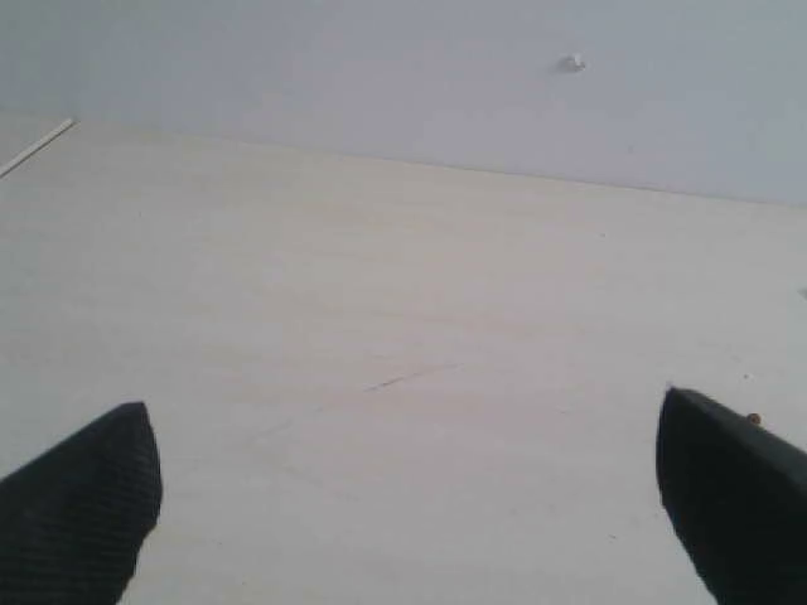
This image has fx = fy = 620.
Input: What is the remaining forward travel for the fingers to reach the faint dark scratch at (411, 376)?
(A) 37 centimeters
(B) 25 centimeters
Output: B
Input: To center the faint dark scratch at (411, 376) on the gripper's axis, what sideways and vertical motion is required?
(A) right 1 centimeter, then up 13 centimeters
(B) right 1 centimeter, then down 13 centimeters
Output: B
